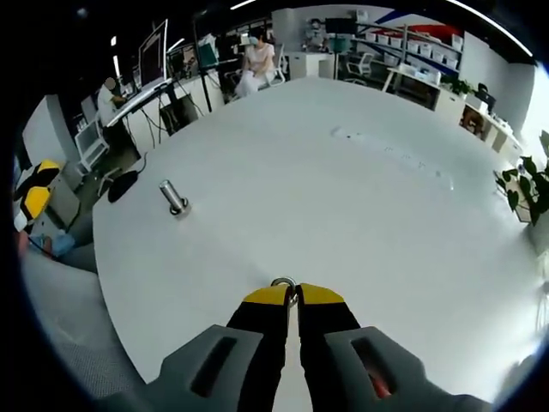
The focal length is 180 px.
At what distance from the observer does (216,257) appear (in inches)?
8.29

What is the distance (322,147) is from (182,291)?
0.35 metres

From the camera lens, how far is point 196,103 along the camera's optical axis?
5.357 ft

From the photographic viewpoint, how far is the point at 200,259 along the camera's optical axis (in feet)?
0.69

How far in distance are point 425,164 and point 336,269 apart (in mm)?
321

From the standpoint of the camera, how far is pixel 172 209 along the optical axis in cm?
24.3

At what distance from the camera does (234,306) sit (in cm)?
17.1

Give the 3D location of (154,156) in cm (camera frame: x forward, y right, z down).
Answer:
(39.7, -38.6, -13.2)

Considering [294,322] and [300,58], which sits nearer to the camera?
[294,322]

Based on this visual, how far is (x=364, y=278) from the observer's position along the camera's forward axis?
0.607ft

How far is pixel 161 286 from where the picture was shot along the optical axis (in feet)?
0.59

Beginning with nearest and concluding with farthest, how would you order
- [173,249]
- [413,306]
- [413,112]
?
[413,306]
[173,249]
[413,112]

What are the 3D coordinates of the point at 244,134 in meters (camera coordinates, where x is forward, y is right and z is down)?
(0.409, -0.112, -0.167)

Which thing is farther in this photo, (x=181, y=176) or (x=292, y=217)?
(x=181, y=176)

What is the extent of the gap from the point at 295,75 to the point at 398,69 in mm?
1907

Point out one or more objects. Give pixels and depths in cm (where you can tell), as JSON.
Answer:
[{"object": "tabletop", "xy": [359, 197], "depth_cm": 26.3}, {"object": "washer", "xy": [286, 279]}, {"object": "stud", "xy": [174, 197], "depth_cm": 22.8}]

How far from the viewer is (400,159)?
0.33 meters

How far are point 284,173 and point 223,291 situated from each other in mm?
207
